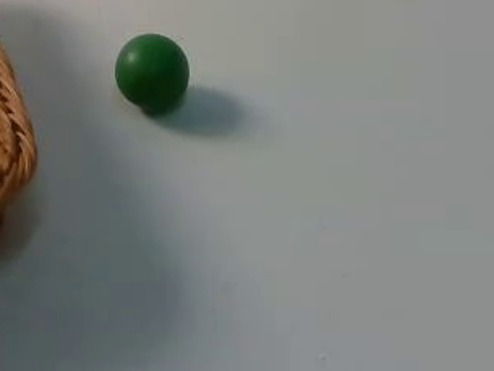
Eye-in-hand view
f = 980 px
To move the ball to the centre of the picture, should it be slid left or right?
right

If the camera were level and pointing due south, would the ball be toward the east or west?
east

